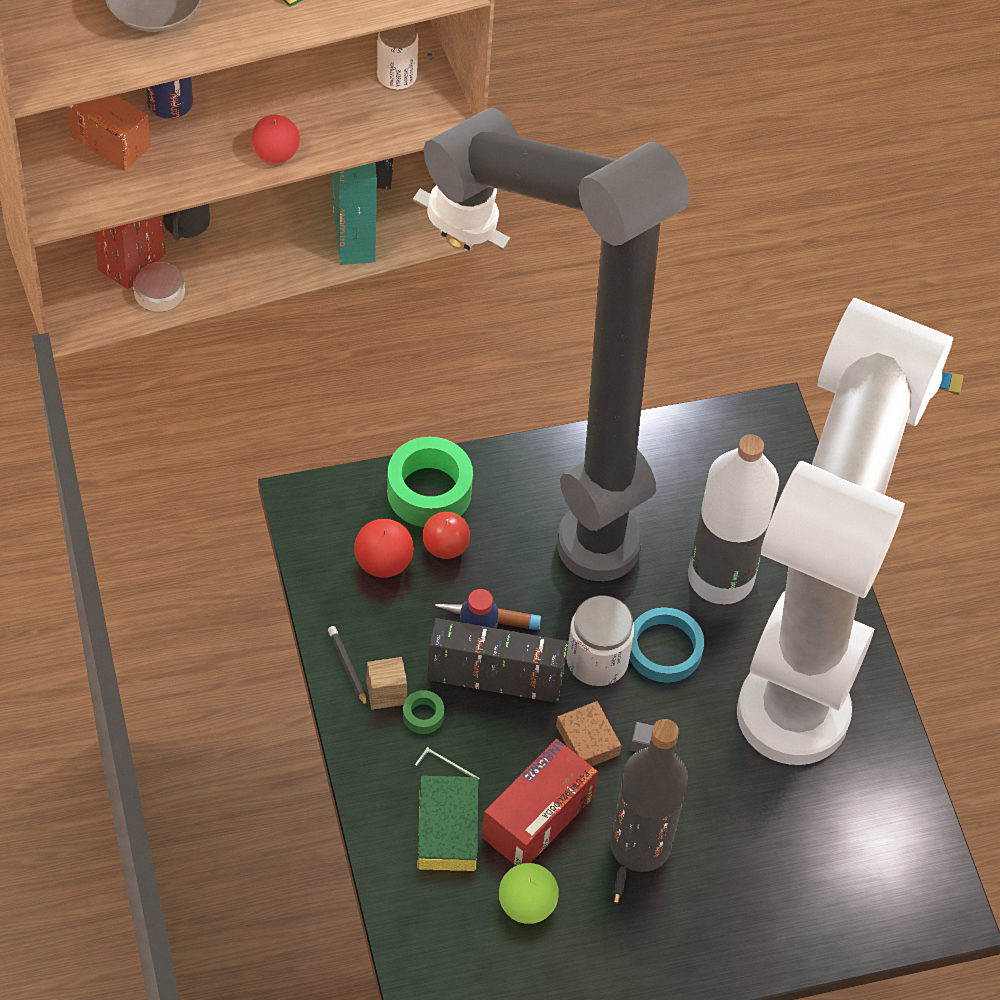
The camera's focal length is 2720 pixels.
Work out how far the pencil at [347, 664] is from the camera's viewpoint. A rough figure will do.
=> approximately 3.5 meters
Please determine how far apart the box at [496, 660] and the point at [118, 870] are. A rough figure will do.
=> approximately 0.9 meters
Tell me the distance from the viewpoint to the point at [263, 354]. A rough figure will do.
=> approximately 4.5 meters
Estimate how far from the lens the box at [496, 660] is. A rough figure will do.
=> approximately 3.4 meters
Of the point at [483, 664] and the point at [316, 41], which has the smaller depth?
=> the point at [483, 664]
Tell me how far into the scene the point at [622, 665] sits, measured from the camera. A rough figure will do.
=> approximately 3.4 meters
